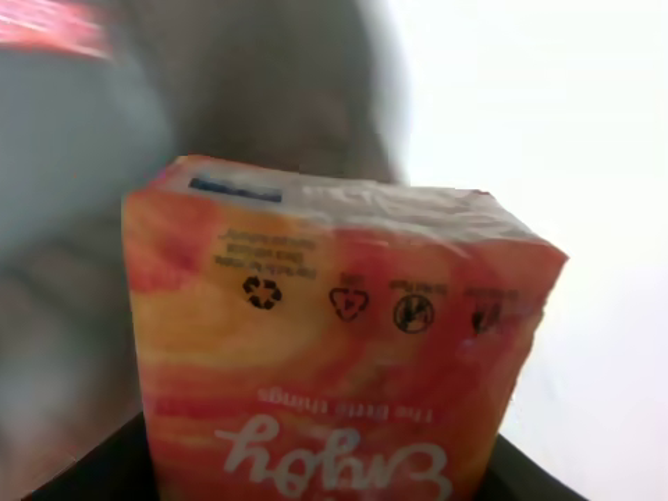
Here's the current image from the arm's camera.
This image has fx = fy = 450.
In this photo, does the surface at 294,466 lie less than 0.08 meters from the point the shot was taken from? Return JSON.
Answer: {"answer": true}
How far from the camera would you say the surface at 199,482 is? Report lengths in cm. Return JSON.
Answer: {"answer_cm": 6.5}
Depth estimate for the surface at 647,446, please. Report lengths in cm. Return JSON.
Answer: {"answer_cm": 66.1}
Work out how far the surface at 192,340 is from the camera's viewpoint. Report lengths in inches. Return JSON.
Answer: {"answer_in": 2.4}
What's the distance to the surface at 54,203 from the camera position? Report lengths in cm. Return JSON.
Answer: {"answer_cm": 36.2}
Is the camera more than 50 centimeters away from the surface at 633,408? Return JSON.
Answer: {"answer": true}
